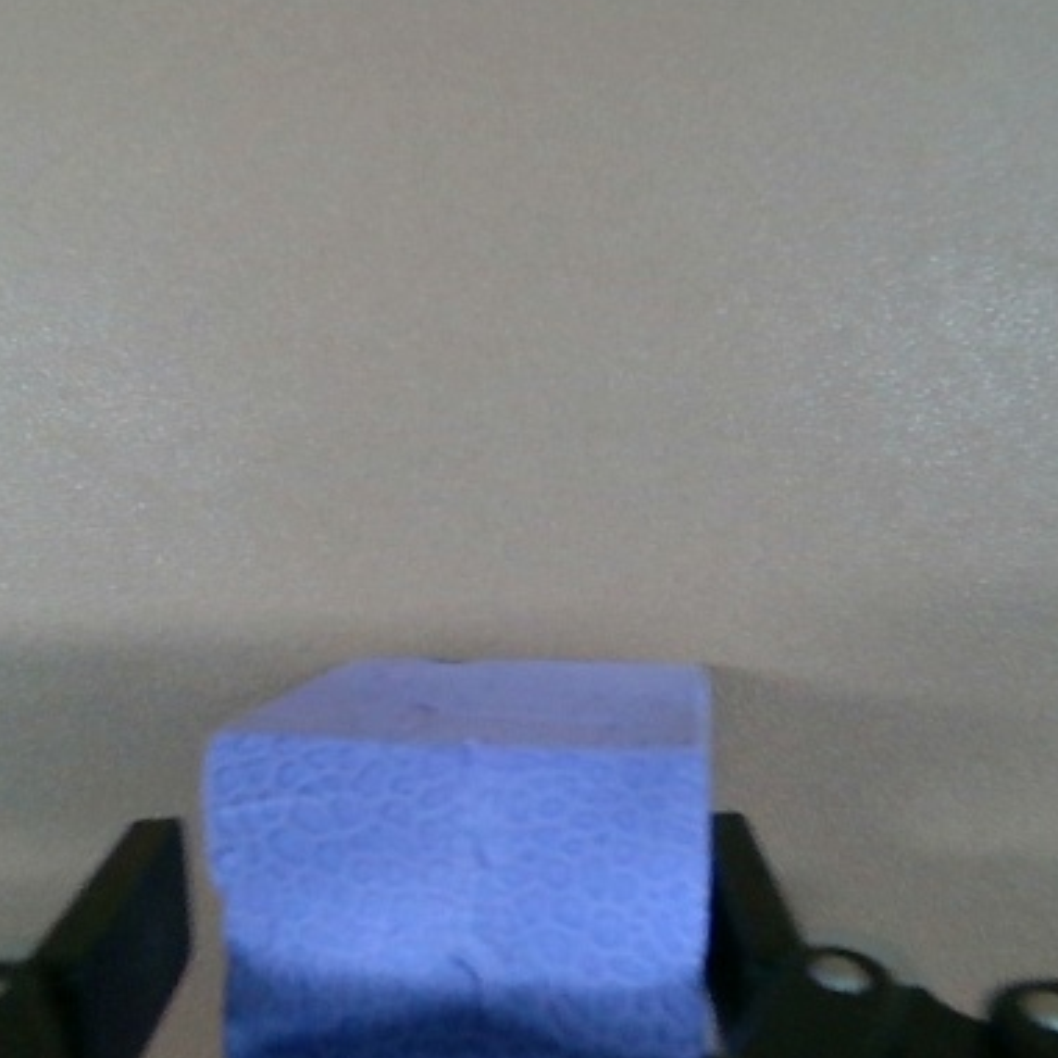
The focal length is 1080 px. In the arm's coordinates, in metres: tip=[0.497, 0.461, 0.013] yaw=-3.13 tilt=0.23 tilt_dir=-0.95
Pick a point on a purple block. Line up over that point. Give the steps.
Purple block: pixel (459, 851)
Where the gripper would land: (441, 850)
Error right in the image ≈ 0.010 m
Error up in the image ≈ 0.012 m
Image right, in the arm's axes = (cos(yaw), sin(yaw)) = (cos(-3.13), sin(-3.13)) = (-1.000, -0.012)
Image up, in the arm's axes = (-sin(yaw), cos(yaw)) = (0.012, -1.000)
Move = error right × image right + error up × image up = 0.010 × (-1.000, -0.012) + 0.012 × (0.012, -1.000) = (-0.010, -0.012) m
Target = tip + move = (0.497, 0.461) + (-0.010, -0.012) = (0.487, 0.449) m
Length of the move = √((-0.010)² + (-0.012)²) = 0.016 m
Lined up before the move (within 0.02 m)? 0.016 < 0.02, so yes
